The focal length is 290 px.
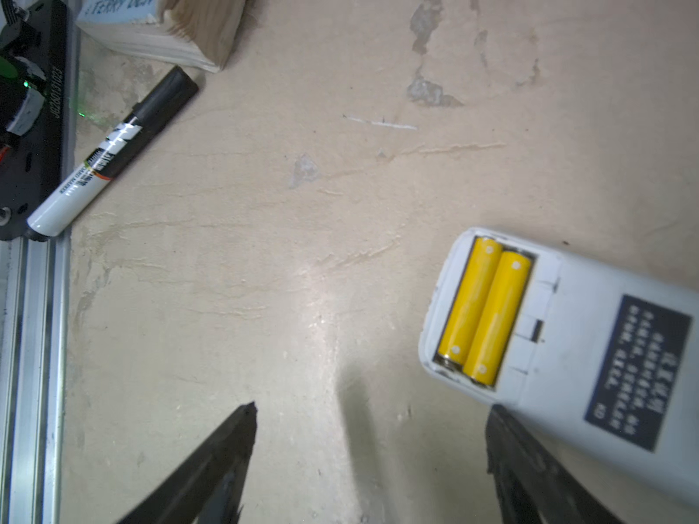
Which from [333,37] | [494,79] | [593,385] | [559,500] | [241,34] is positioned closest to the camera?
[559,500]

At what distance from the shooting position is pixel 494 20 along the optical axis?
0.427 ft

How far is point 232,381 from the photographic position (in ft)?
0.49

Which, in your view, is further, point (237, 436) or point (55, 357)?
point (55, 357)

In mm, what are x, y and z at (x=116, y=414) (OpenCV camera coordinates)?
(-126, 78, 172)

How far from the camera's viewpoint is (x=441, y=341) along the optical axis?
102 mm

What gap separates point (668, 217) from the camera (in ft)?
0.31

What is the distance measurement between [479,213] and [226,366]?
0.447 feet

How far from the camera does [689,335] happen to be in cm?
7.6

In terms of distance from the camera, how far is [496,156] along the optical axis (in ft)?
0.39

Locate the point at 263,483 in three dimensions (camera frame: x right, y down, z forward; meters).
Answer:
(-0.037, 0.091, 0.134)

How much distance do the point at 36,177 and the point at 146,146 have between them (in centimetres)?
9.0

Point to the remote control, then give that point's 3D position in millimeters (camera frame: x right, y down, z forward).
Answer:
(636,363), at (82, 27, 79)

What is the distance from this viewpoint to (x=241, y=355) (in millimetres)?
149

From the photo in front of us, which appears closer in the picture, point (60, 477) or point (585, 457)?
point (585, 457)

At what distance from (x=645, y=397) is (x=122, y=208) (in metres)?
0.27

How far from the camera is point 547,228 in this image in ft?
0.36

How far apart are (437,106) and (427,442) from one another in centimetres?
13.5
